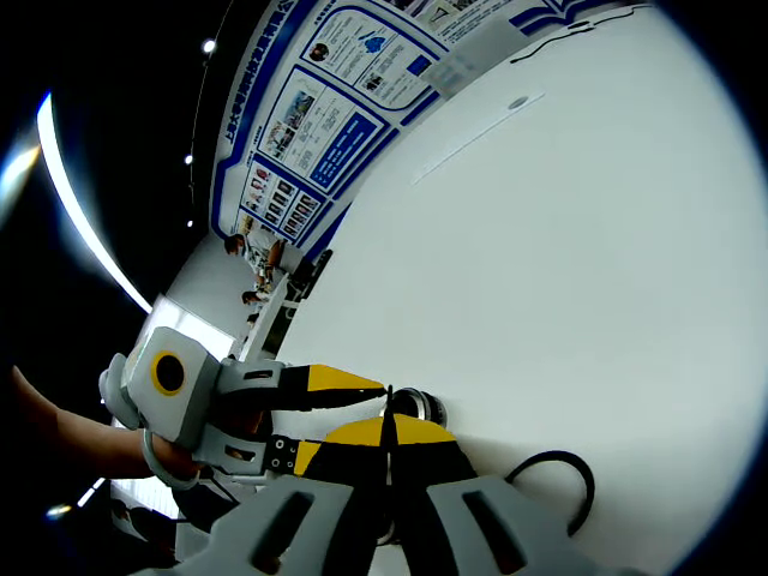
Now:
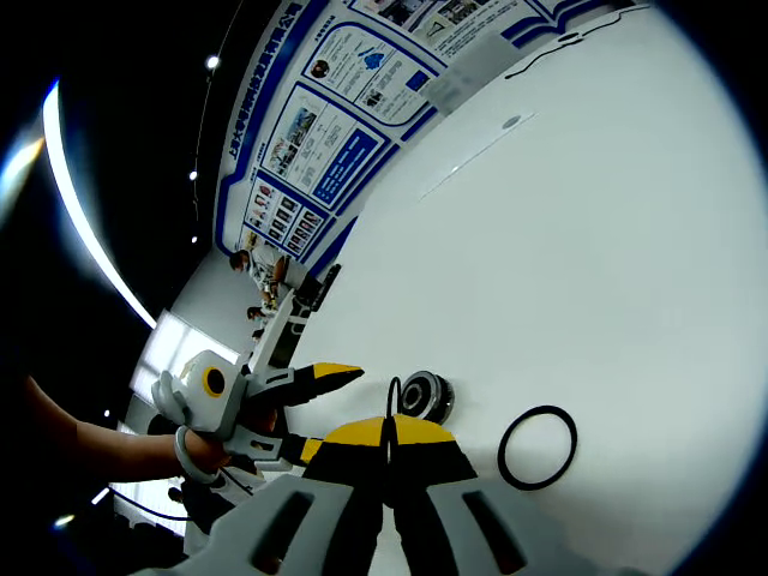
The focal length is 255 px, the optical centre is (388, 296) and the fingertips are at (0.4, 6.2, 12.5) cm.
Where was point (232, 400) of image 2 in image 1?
[196, 397]
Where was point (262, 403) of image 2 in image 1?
[239, 403]
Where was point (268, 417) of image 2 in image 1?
[250, 419]
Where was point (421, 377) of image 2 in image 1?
[408, 397]
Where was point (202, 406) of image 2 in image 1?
[154, 405]
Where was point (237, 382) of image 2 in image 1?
[202, 373]
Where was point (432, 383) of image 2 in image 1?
[421, 406]
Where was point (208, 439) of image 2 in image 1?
[172, 445]
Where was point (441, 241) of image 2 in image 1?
[438, 228]
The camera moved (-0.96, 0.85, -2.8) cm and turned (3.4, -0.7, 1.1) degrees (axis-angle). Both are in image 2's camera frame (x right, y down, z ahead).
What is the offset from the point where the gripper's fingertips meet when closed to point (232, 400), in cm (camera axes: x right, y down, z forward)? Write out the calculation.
Match in image 1: (196, 397)
Lens distortion: too large to triangulate
Estimated depth ≈ 18.9 cm
Right of the camera ≈ -14.5 cm
Down from the camera ≈ 9.6 cm
From the fingertips = (right, down, depth) − fingertips = (-14.5, 9.6, 18.9) − (0.4, 6.2, 12.5) = (-14.9, 3.4, 6.4) cm
Between the fingers? no
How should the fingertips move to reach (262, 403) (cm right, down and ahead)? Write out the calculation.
Match in image 1: (239, 403)
Lens distortion: too large to triangulate
Estimated depth ≈ 21.4 cm
Right of the camera ≈ -12.6 cm
Down from the camera ≈ 10.7 cm
From the fingertips = (right, down, depth) − fingertips = (-12.6, 10.7, 21.4) − (0.4, 6.2, 12.5) = (-13.0, 4.5, 8.9) cm
Between the fingers? no
